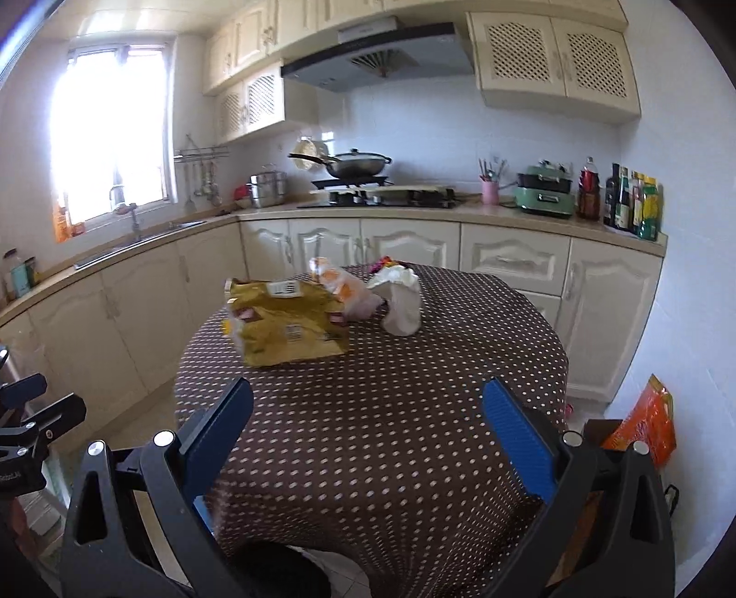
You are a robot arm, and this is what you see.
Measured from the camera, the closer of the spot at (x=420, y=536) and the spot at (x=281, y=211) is the spot at (x=420, y=536).
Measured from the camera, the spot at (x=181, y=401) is 26.7 cm away.
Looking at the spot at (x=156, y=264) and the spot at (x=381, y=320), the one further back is the spot at (x=156, y=264).
